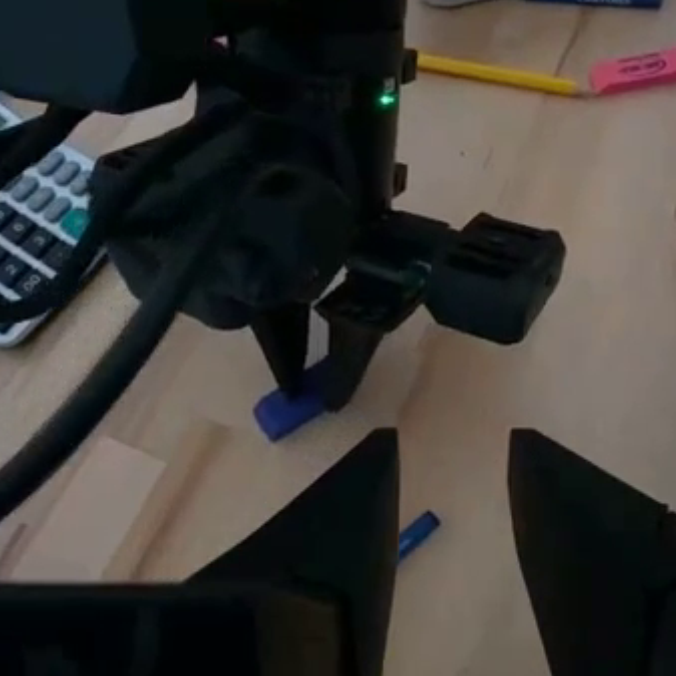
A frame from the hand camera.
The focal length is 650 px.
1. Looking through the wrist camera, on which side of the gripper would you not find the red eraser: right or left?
left
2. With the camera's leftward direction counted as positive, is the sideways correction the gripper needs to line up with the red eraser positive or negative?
negative
